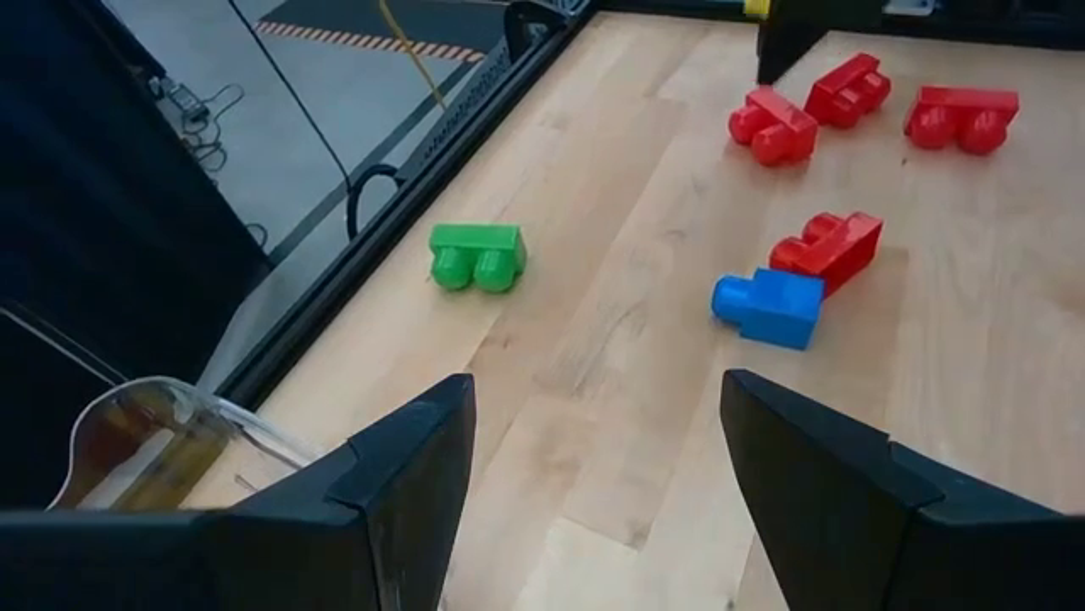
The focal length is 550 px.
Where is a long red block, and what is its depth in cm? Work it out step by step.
Position in the image: (834, 248)
Edges: (808, 221), (852, 278)
Size in pixels = √((852 - 808)² + (278 - 221)²) = 72 px
Real size ≈ 4.5 cm
Depth = focal length × real size / size in pixels = 550 × 4.5 / 72 = 34.4 cm
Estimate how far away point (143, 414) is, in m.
0.271
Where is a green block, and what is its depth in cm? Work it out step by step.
Position in the image: (480, 253)
Edges: (434, 258), (526, 258)
Size in pixels = 526 - 434 = 92 px
Real size ≈ 6.4 cm
Depth = focal length × real size / size in pixels = 550 × 6.4 / 92 = 38.3 cm
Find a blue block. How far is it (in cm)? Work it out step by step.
Position in the image: (770, 304)
Edges: (714, 295), (817, 315)
Size in pixels = √((817 - 714)² + (315 - 295)²) = 105 px
Real size ≈ 5.8 cm
Depth = focal length × real size / size in pixels = 550 × 5.8 / 105 = 30.4 cm
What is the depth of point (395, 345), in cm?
37.5
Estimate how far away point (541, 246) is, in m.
0.414
